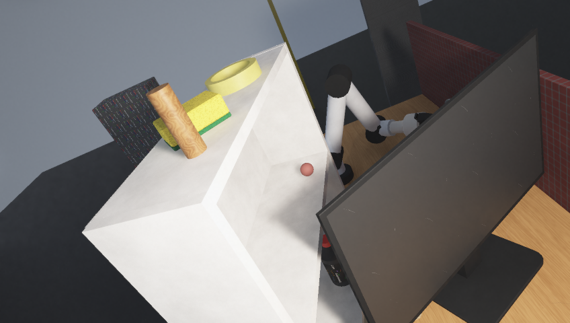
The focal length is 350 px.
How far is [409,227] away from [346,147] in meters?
0.84

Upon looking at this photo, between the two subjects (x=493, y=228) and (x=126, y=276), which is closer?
(x=126, y=276)

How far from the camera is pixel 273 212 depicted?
72.9 centimetres

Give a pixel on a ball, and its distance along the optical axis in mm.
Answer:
[306, 169], 771 mm

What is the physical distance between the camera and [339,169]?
1183mm

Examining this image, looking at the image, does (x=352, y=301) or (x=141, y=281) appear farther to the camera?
(x=352, y=301)

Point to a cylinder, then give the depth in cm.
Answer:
(177, 120), 39.1 cm

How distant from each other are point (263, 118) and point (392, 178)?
0.39 m

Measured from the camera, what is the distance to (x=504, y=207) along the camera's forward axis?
2.426 ft

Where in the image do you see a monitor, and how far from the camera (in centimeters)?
(448,203), 61.9 centimeters

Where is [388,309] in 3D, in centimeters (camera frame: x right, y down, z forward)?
(17.7, 25.1, 59.6)

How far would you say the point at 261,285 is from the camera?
384 mm

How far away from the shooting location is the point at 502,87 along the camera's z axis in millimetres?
626

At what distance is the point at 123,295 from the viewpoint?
2235 mm

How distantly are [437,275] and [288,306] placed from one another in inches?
12.28

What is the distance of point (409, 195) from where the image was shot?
55.3cm

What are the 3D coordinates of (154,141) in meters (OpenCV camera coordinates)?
(-0.813, -0.123, 2.180)

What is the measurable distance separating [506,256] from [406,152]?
0.43m

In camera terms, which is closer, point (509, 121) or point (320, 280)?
point (509, 121)

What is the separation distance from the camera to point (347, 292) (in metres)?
0.82
